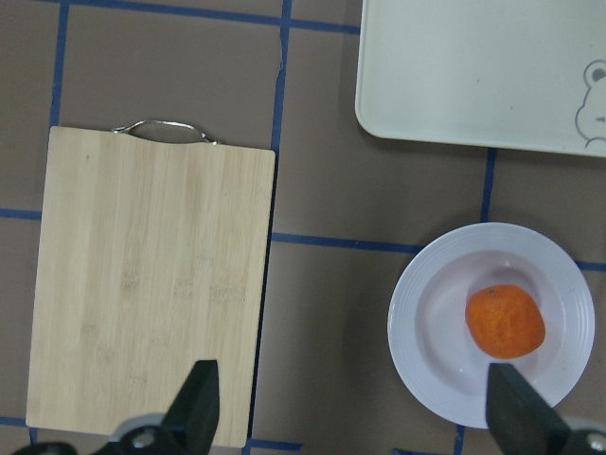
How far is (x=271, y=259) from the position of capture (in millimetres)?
494

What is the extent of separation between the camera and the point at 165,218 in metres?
0.480

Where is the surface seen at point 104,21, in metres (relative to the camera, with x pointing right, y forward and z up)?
(-0.223, 0.481, 0.226)

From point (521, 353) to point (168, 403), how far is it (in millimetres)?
385

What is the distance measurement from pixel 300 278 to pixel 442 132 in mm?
229

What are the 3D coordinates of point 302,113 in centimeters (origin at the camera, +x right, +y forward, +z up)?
(-0.5, 48.8, 12.6)

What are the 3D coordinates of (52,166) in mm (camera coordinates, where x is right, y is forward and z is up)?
(-278, 477, 66)

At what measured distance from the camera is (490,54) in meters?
0.488

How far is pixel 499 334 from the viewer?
0.451m

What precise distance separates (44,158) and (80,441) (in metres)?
0.321

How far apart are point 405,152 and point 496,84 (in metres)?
0.126

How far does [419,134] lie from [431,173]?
0.152 ft

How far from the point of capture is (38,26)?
0.479m

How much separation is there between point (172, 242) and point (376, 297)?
236 millimetres

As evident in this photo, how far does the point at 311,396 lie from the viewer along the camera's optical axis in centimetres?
50.1

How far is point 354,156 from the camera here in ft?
1.613

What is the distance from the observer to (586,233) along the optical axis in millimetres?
504

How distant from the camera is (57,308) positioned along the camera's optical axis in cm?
48.2
